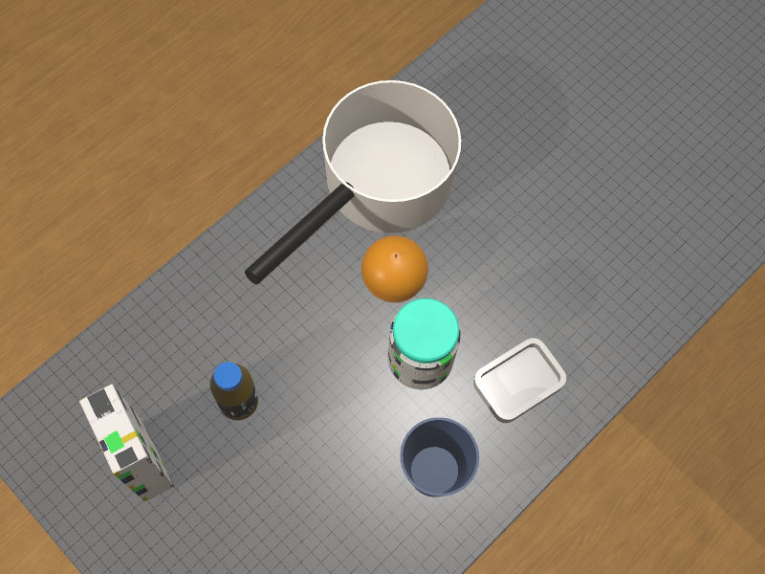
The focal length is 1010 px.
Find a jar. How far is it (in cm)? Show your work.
Position in the image: (423, 343)
Endpoints: (390, 340), (457, 347)
Span in the image = sqrt((457 - 390)**2 + (347 - 340)**2) = 67 px
True span ~ 7.6 cm
Depth = focal length * true span / span in the image = 1010 * 7.6 / 67 = 114.6 cm
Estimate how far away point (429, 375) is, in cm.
115.9
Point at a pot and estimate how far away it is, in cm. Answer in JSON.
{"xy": [381, 162], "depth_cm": 132.7}
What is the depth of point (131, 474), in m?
1.042
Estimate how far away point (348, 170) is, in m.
1.322
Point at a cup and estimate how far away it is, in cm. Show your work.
Position in the image: (439, 456)
Endpoints: (401, 464), (478, 449)
Span in the image = sqrt((478 - 401)**2 + (464 - 449)**2) = 78 px
True span ~ 8.8 cm
Depth = focal length * true span / span in the image = 1010 * 8.8 / 78 = 113.9 cm
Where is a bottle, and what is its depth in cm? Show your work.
Position in the image: (233, 390)
Endpoints: (215, 400), (253, 381)
Span in the image = sqrt((253 - 215)**2 + (400 - 381)**2) = 42 px
True span ~ 4.7 cm
Depth = focal length * true span / span in the image = 1010 * 4.7 / 42 = 113.0 cm
